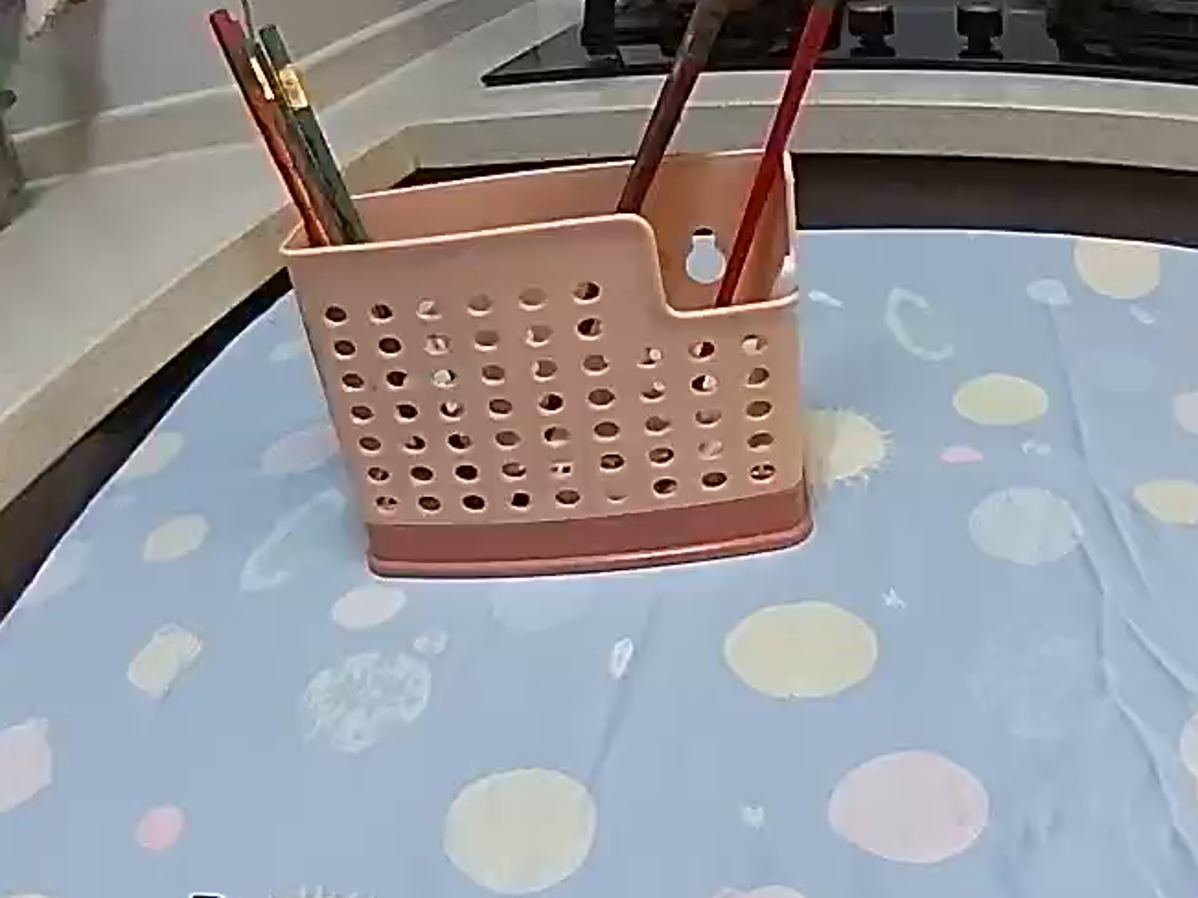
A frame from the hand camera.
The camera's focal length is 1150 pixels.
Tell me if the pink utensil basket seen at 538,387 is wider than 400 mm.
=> no
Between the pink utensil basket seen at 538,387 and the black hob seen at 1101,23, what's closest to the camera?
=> pink utensil basket
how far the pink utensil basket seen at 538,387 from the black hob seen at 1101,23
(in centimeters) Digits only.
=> 75.9
